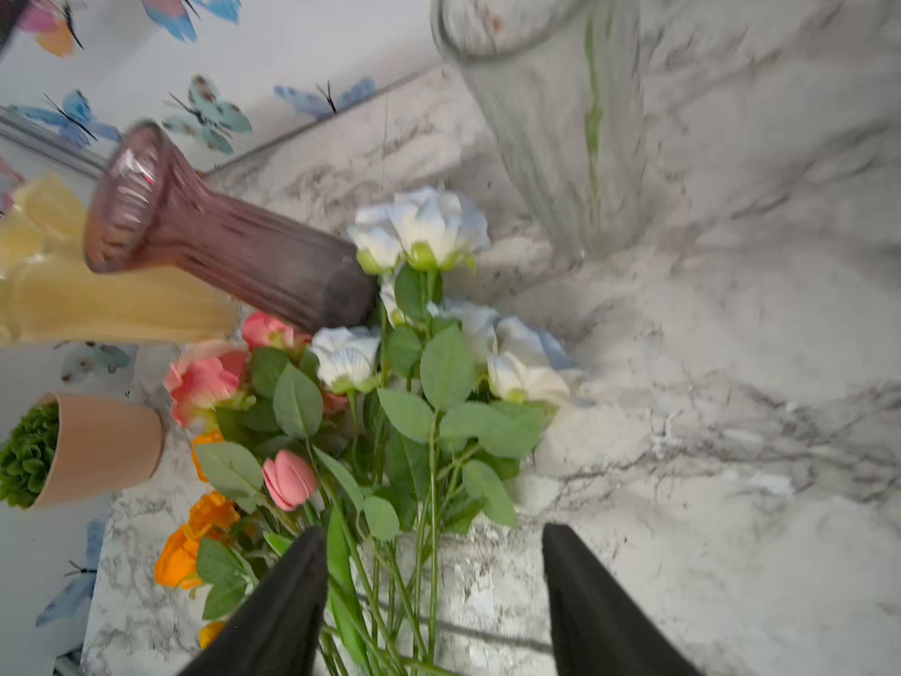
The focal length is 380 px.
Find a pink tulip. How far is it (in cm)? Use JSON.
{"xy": [289, 475], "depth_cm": 30.4}
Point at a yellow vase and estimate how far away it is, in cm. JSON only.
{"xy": [45, 299], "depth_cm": 29.4}
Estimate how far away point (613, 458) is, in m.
0.26
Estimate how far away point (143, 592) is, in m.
0.51
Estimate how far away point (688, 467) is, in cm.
24.2
